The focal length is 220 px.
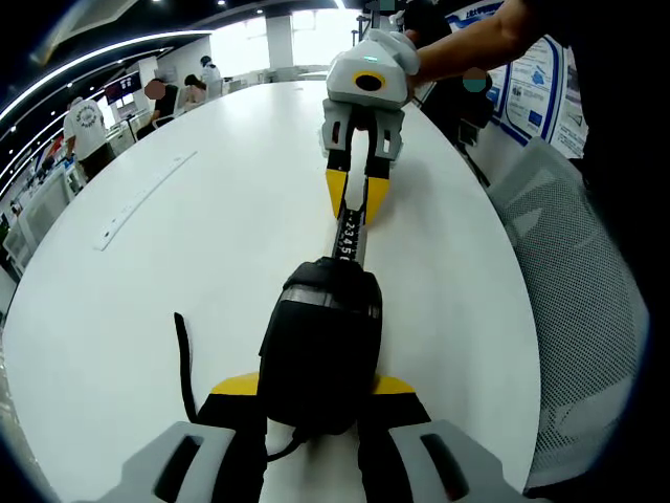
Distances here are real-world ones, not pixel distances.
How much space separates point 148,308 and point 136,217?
0.627ft

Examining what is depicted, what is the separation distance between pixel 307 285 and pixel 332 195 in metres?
0.150

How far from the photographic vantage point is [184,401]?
118 mm

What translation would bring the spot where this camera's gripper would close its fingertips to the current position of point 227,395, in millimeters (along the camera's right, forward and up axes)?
(-45, -38, 2)

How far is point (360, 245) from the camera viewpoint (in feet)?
0.679

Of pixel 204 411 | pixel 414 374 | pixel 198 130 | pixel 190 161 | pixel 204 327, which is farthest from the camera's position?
pixel 198 130

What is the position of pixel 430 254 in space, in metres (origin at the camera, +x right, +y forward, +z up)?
(0.108, 0.206, 0.011)

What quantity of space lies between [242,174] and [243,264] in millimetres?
174

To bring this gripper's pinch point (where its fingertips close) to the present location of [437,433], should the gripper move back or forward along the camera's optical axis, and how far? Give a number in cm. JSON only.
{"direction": "back", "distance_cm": 6.5}

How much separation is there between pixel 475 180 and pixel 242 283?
1.320ft

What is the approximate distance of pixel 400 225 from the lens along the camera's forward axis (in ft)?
0.754

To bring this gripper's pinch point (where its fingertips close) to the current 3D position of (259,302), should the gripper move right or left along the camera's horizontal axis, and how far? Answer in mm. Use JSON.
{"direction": "left", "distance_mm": 56}

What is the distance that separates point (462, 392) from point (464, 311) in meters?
0.072

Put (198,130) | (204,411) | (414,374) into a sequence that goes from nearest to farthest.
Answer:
(204,411)
(414,374)
(198,130)

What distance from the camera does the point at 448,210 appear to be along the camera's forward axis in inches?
9.89

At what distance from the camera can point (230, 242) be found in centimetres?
21.5

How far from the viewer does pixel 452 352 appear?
0.479 ft

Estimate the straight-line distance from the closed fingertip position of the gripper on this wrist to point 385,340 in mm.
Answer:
59

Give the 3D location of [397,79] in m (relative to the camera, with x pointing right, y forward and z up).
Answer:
(0.067, 0.142, 0.169)

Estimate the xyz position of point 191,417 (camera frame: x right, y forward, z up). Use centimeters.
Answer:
(-9.6, 11.1, -11.0)

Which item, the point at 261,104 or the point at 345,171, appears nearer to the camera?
the point at 345,171

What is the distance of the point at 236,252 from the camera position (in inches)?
8.19

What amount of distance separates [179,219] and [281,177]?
14.9 centimetres

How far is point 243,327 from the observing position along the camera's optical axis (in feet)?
0.530

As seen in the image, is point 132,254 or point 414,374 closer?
point 414,374

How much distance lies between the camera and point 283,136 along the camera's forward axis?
1.284ft

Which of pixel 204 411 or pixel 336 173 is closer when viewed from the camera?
pixel 204 411
